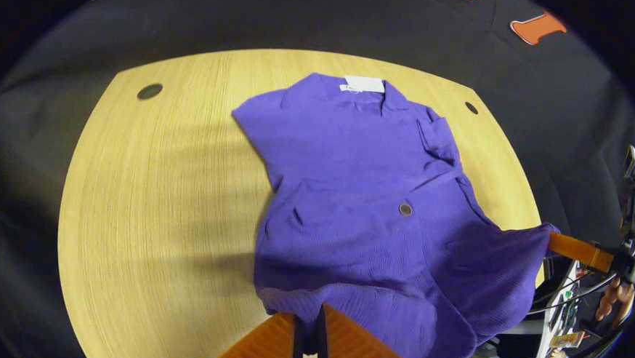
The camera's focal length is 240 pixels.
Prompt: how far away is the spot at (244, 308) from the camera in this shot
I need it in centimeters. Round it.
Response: 23

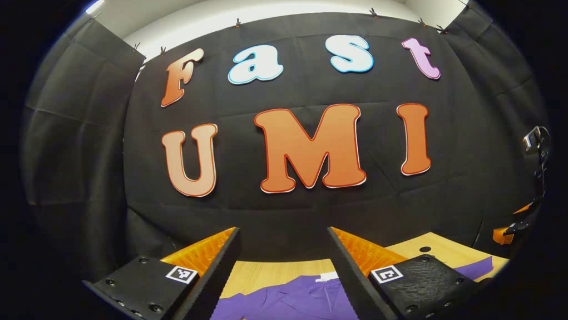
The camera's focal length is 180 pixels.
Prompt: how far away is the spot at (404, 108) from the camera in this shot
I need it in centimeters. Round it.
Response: 56

